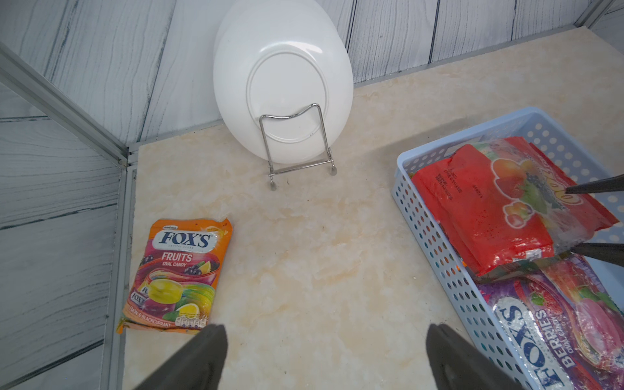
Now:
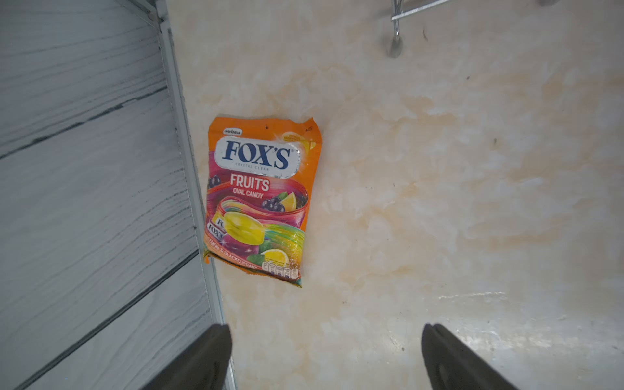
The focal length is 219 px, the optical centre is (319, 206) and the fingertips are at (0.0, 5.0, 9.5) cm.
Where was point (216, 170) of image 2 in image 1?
[151, 251]
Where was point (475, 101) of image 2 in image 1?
[312, 210]
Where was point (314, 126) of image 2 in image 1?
[228, 223]
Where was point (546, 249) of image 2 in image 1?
[354, 278]
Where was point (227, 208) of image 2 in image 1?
[154, 277]
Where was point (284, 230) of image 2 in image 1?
[198, 288]
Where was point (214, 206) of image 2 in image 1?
[142, 278]
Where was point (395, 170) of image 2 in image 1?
[276, 245]
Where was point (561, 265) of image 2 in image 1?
[362, 286]
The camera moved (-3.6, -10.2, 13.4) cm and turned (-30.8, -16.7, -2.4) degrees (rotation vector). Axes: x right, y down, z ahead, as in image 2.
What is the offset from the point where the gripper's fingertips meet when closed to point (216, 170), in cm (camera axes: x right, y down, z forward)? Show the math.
Match in image 1: (151, 251)
Lens distortion: small, but non-square pixels can throw off triangulation
Depth ≈ 23.5 cm
Right of the camera ≈ -11.1 cm
Down from the camera ≈ -3.6 cm
Offset = (right, down, depth) − fingertips = (-11.1, -3.6, 23.5) − (0.0, 5.0, 9.5) = (-11.1, -8.6, 14.0) cm
Would the fingertips close on that exact spot? no
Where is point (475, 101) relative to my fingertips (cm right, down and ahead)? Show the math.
Match in image 1: (312, 210)
Lens distortion: small
Corrected for the turn = (312, 210) rotated by (30.8, 16.7, 2.4) degrees = (386, 79)
Parallax in x = 386 − 475 = -89 px
Pixels from centre = 386 − 319 = 67 px
Depth = (focal length × move right − pixels from centre × move ahead) / parallax = (219 × (-3.6) − 67 × 13.4) / (-89) = (-788.4 − 897.8) / (-89) = -1686.2 / (-89) = 18.9 cm
Right of the camera ≈ 13.5 cm
Down from the camera ≈ -8.6 cm
Offset = (right, down, depth) − fingertips = (13.5, -8.6, 18.9) − (0.0, 5.0, 9.5) = (13.5, -13.6, 9.4) cm
Would the fingertips close on that exact spot? no
